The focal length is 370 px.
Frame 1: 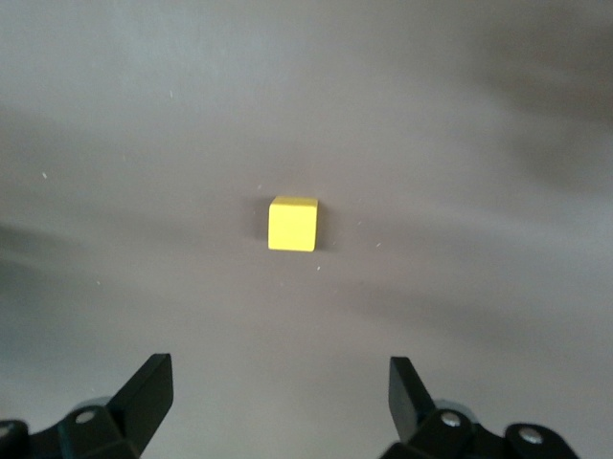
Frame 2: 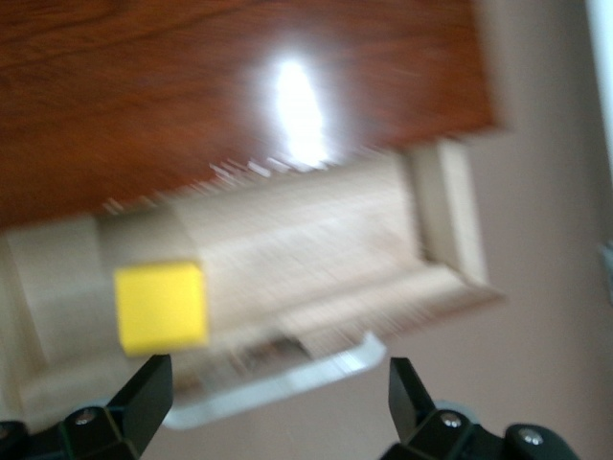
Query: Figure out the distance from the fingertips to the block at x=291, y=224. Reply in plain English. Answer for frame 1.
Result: Something like 23.4 centimetres.
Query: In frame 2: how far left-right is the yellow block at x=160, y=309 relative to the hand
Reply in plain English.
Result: Probably 8.5 centimetres left.
